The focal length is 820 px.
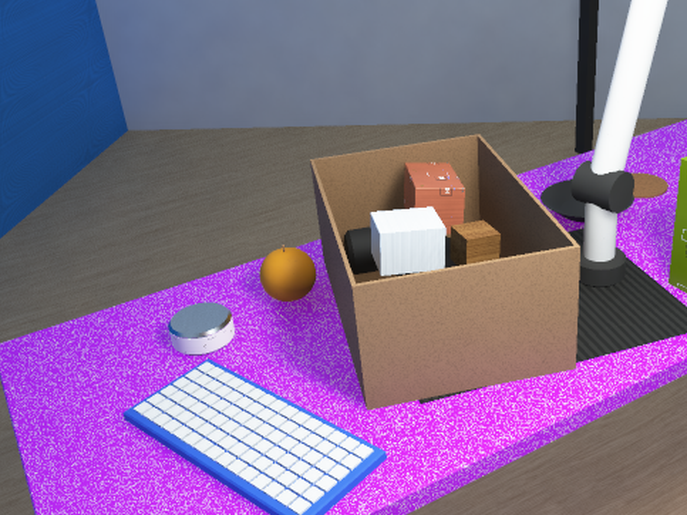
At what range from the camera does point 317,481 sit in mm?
844

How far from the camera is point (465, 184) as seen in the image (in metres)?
1.262

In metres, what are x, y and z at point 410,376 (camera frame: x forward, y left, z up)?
(0.946, -0.078, -0.138)

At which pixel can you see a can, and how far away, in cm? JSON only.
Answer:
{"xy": [201, 329], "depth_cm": 108.9}

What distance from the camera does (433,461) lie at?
34.36 inches

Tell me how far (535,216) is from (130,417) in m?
0.550

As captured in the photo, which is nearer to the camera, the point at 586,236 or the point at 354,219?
the point at 586,236

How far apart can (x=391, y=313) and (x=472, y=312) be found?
94mm

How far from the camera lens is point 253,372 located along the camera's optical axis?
105.2 cm

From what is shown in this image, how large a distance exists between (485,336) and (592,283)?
272 millimetres

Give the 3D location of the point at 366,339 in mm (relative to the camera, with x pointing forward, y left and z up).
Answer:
(913, -26, -91)

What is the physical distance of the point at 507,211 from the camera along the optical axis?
1.140 m

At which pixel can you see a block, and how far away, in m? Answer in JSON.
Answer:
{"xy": [474, 242], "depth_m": 0.992}

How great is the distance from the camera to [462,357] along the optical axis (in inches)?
37.25

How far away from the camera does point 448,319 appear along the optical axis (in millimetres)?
918

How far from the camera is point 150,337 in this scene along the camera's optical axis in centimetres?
115.0

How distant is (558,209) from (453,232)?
389mm
